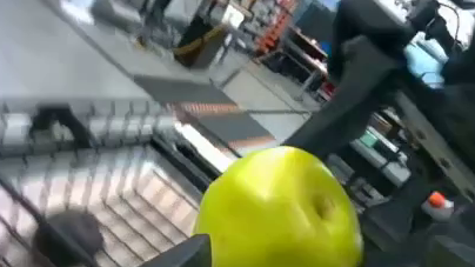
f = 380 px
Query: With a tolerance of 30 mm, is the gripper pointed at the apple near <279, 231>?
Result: Yes
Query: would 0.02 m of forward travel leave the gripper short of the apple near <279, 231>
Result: Yes
